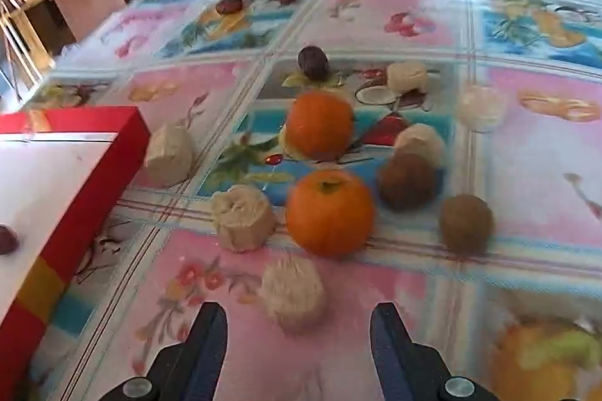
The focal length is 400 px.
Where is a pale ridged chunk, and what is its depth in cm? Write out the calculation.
Pixel: (293, 294)
Edges: (263, 307), (322, 280)
Size in the image = √((322 - 263)² + (307 - 280)²) = 65 px
Real size ≈ 2.3 cm
Depth = focal length · real size / size in the image = 400 · 2.3 / 65 = 14.2 cm
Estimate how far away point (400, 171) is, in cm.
15.8
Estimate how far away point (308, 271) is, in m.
0.14
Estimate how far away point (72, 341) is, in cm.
16.2
